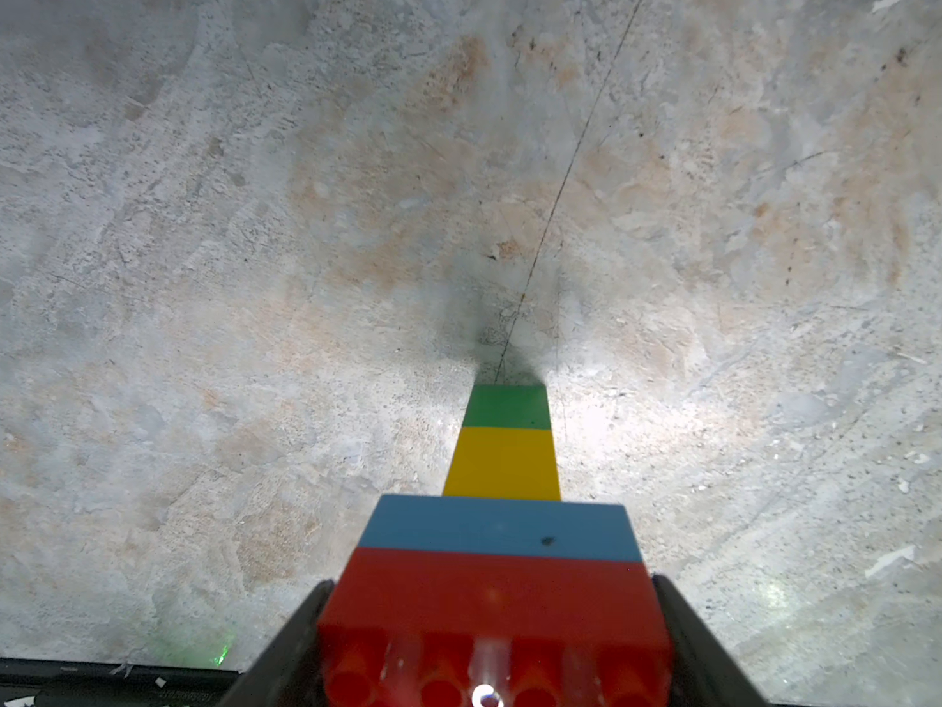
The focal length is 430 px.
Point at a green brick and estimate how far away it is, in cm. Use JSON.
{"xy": [502, 404], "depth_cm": 16.6}
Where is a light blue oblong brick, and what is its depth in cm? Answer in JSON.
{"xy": [442, 525], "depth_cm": 10.1}
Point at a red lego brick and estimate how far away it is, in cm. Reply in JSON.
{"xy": [433, 626], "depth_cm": 7.6}
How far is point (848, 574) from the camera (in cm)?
19.4
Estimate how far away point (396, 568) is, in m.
0.089
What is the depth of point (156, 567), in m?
0.232
